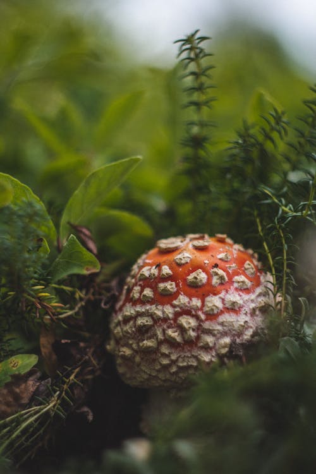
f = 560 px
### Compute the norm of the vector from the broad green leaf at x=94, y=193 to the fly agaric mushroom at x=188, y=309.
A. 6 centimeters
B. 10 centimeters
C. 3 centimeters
A

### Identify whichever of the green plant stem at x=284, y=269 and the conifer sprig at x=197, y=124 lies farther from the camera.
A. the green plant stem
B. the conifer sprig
B

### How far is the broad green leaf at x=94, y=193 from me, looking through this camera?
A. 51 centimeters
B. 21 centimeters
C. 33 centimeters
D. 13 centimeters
B

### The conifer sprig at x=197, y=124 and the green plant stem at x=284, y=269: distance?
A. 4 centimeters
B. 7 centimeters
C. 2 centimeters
B

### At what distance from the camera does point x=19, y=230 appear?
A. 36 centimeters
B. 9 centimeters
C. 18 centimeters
C

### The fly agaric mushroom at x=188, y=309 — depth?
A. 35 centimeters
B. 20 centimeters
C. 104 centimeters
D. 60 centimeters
B

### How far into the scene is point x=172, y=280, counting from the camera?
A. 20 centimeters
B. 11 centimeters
A

